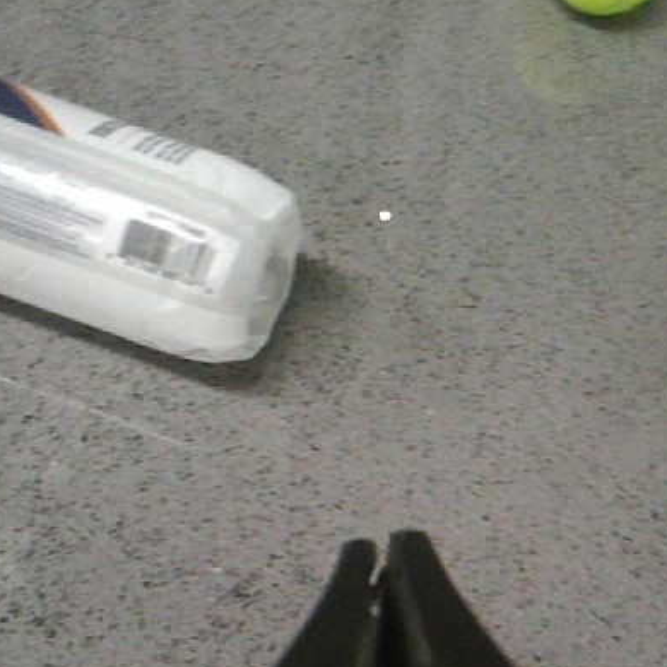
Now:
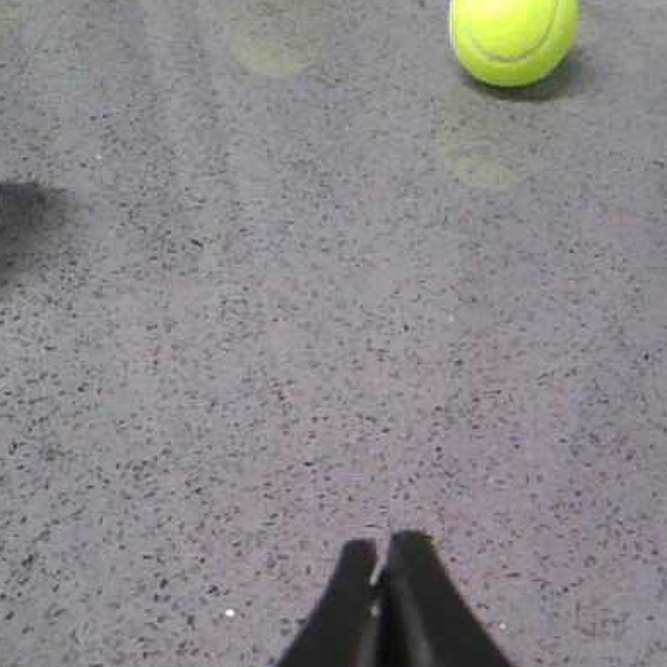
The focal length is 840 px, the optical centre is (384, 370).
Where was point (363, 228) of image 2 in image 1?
[630, 375]
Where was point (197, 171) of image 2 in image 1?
[476, 259]
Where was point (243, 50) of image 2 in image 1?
[543, 104]
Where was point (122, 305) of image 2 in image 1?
[386, 413]
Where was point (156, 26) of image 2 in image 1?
[459, 49]
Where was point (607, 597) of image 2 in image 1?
out of view
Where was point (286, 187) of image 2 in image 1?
[561, 302]
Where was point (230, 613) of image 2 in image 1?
out of view
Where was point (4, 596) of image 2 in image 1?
out of view
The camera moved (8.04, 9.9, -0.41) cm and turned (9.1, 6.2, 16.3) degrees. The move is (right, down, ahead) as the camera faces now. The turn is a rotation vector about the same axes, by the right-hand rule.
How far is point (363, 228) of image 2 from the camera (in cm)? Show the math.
Match in image 1: (630, 375)
Lens distortion: small
Corrected for the turn = (630, 375) rotated by (-9.1, -6.2, -16.3) degrees = (547, 450)
Parallax in y = 450 - 228 = 222 px
Pixels from centre = 450 - 370 = 80 px
Depth = (focal length · move down - pixels from centre · move ahead) / parallax = (840 · 9.9 - 80 · (-0.41)) / 222 = (8316 - (-32.8)) / 222 = 8348.8 / 222 = 37.6 cm
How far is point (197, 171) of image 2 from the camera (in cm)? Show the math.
Match in image 1: (476, 259)
Lens distortion: small
Corrected for the turn = (476, 259) rotated by (-9.1, -6.2, -16.3) degrees = (370, 383)
Parallax in y = 383 - 171 = 212 px
Pixels from centre = 383 - 370 = 13 px
Depth = (focal length · move down - pixels from centre · move ahead) / parallax = (840 · 9.9 - 13 · (-0.41)) / 212 = (8316 - (-5.33)) / 212 = 8321.33 / 212 = 39.3 cm
